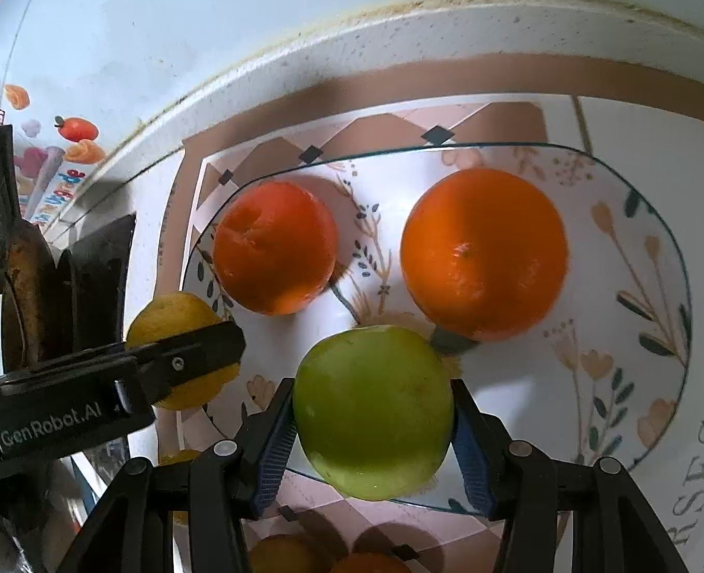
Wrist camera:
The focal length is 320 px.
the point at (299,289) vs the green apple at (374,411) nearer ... The green apple at (374,411).
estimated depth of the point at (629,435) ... 82 millimetres.
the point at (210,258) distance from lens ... 197 millimetres.
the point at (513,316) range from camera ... 92 millimetres.
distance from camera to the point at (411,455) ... 80 millimetres.
